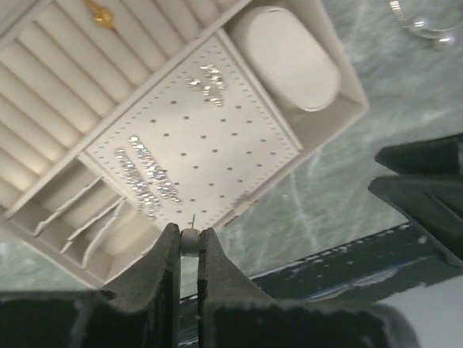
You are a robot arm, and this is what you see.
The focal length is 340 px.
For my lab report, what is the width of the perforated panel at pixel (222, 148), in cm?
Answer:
It measures about 11.0 cm.
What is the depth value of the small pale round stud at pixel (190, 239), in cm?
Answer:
The small pale round stud at pixel (190, 239) sits about 12.1 cm away.
